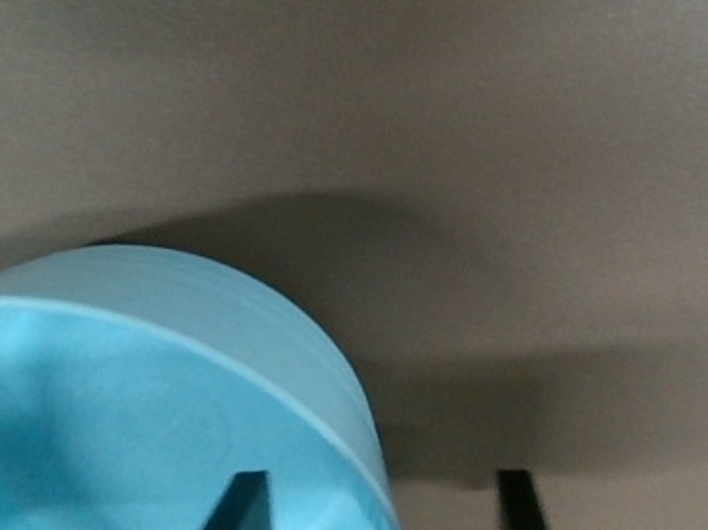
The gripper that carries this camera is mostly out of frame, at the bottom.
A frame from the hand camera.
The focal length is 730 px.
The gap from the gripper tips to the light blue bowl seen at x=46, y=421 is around 0.08 metres.
